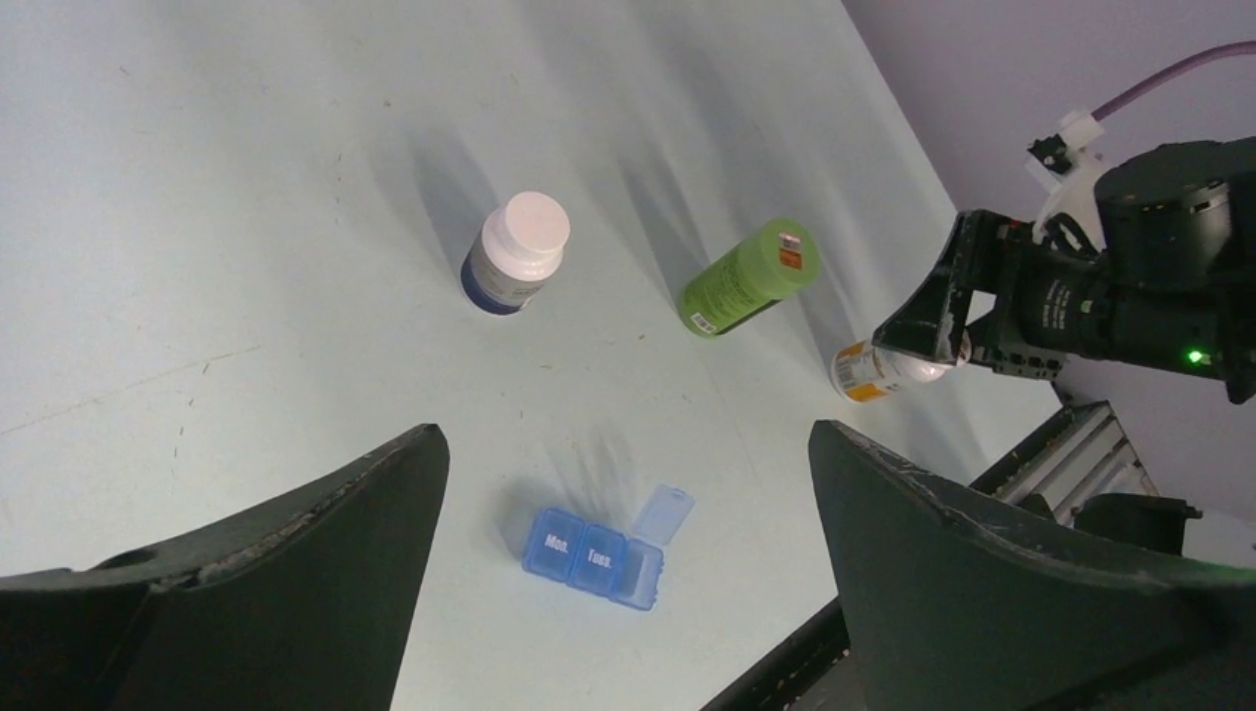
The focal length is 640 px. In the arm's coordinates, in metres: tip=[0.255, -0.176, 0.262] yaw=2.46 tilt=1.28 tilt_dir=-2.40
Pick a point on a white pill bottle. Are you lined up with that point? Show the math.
White pill bottle: at (511, 262)
Spot straight below the gripper: (433, 540)
Gap right in the image ≈ 0.015 m
Gap up in the image ≈ 0.148 m
Image right, in the arm's axes = (cos(yaw), sin(yaw)) = (cos(2.46), sin(2.46)) = (-0.777, 0.630)
Image up, in the arm's axes = (-sin(yaw), cos(yaw)) = (-0.630, -0.777)
Move = gap right × image right + gap up × image up = 0.015 × (-0.777, 0.630) + 0.148 × (-0.630, -0.777) = (-0.105, -0.106) m
Goal = tip + move = (0.255, -0.176) + (-0.105, -0.106) = (0.150, -0.282) m
Distance to move = √((-0.105)² + (-0.106)²) = 0.149 m
Lined up (within 0.02 m)? 0.149 ≥ 0.02, so no
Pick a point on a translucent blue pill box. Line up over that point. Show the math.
Translucent blue pill box: at (578, 551)
Spot straight below the gripper: (433, 540)
Gap right in the image ≈ 0.080 m
Gap up in the image ≈ -0.006 m
Image right, in the arm's axes = (cos(yaw), sin(yaw)) = (cos(2.46), sin(2.46)) = (-0.777, 0.630)
Image up, in the arm's axes = (-sin(yaw), cos(yaw)) = (-0.630, -0.777)
Move = gap right × image right + gap up × image up = 0.080 × (-0.777, 0.630) + (-0.006) × (-0.630, -0.777) = (-0.058, 0.055) m
Goal = tip + move = (0.255, -0.176) + (-0.058, 0.055) = (0.197, -0.121) m
Distance to move = √((-0.058)² + 0.055²) = 0.080 m
Already lined up (within 0.02 m)? 0.080 ≥ 0.02, so no
